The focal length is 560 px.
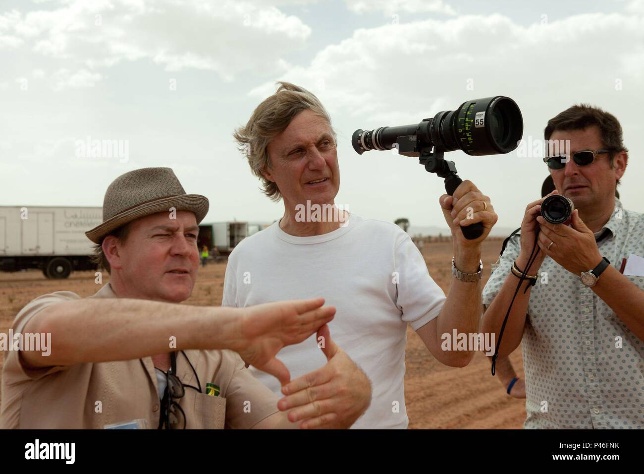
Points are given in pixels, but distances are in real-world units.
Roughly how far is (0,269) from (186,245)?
2663cm

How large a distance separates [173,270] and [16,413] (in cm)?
69

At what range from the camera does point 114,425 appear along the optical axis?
180cm

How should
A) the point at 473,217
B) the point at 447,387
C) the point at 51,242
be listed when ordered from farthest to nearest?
1. the point at 51,242
2. the point at 447,387
3. the point at 473,217

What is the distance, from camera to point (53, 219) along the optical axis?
2527 cm

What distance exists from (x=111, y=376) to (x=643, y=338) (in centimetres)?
222

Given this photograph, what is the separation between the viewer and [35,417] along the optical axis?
1.75 meters

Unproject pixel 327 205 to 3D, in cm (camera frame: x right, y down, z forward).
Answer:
(3, -16, 276)

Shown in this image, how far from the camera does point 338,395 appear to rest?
1633 millimetres

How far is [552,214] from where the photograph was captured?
2568mm

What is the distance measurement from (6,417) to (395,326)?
158 cm

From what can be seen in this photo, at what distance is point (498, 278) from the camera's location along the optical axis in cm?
300

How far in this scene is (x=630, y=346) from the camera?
8.38 feet

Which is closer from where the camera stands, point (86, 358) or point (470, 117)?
point (86, 358)

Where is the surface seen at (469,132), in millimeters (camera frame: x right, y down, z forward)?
(614, -436, 2340)

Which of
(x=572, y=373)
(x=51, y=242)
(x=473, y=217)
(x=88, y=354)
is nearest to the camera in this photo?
(x=88, y=354)

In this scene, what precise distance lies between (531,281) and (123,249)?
1.86m

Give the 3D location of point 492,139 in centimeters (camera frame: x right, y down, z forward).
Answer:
(70, -40, 232)

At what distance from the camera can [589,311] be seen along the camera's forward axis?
265 centimetres

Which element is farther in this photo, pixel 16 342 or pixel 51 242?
pixel 51 242

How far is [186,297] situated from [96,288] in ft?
61.8

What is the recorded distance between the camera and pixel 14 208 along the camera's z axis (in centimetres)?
2484

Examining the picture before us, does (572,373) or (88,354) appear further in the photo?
(572,373)
